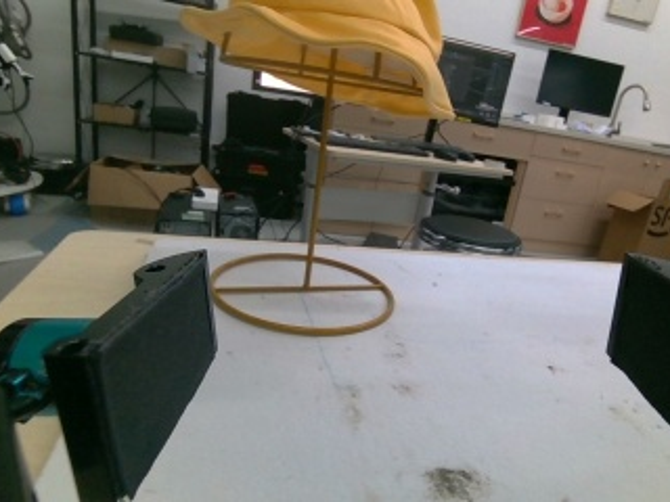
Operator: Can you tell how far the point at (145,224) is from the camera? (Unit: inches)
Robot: Approximately 97.3 in.
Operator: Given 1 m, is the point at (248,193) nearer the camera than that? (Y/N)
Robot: N.
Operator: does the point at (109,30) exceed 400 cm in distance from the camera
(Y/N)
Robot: N.
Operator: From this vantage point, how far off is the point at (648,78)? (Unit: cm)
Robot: Approximately 316.5 cm.
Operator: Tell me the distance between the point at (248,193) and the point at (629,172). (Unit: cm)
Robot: Approximately 256.1 cm.
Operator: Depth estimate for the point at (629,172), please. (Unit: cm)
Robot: Approximately 293.9 cm.
